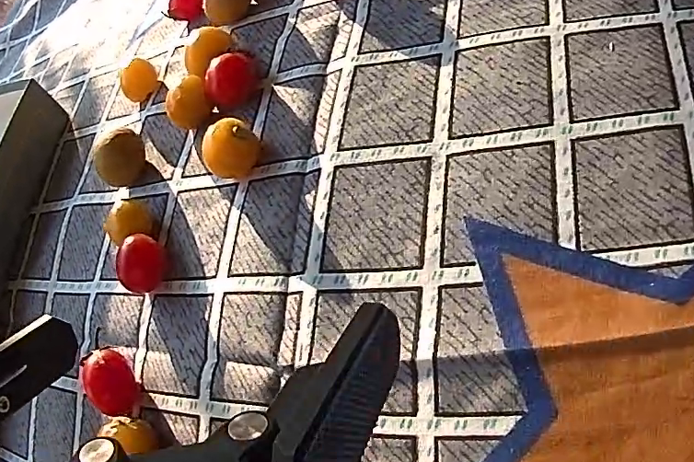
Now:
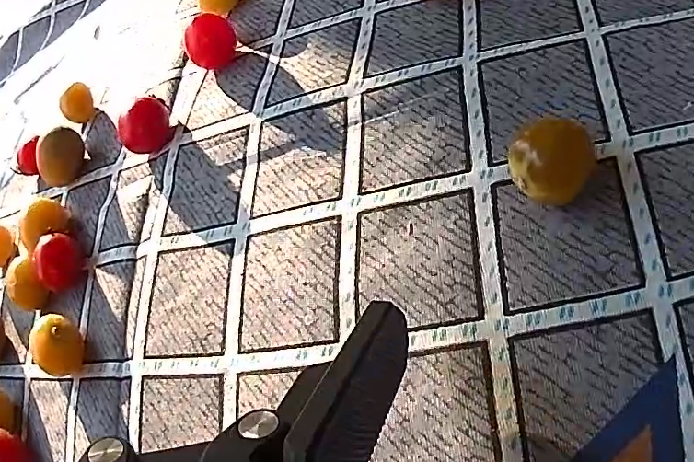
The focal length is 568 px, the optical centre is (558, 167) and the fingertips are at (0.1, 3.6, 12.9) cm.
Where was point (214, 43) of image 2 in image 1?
out of view
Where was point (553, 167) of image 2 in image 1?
out of view
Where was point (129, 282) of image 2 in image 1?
[318, 93]
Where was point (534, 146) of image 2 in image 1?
out of view
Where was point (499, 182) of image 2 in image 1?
[682, 21]
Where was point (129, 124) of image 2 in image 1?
out of view
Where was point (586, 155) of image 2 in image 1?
out of view
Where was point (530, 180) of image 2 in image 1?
out of view
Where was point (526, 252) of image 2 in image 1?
out of view
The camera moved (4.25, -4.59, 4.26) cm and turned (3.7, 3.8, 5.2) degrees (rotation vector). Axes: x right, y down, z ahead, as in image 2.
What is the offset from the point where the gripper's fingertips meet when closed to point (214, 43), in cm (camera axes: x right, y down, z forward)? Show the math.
Match in image 1: out of view, so can't triangulate
Depth ~ 19.0 cm
Right of the camera ~ -13.5 cm
Down from the camera ~ -4.9 cm
Offset = (right, down, depth) - fingertips = (-13.5, -4.9, 19.0) - (0.1, 3.6, 12.9) = (-13.6, -8.5, 6.1) cm
Would the fingertips close on that exact spot? no
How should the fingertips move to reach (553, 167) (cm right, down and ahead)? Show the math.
Match in image 1: out of view, so can't triangulate
Depth ~ 13.4 cm
Right of the camera = (x - centre x) * depth / focal length = (553 - 558) * 13.4 / 568 = -0.1 cm
Down from the camera = (y - centre y) * depth / focal length = (167 - 167) * 13.4 / 568 = 0.0 cm
Offset = (right, down, depth) - fingertips = (-0.1, 0.0, 13.4) - (0.1, 3.6, 12.9) = (-0.2, -3.6, 0.5) cm
Would the fingertips close on that exact spot? no
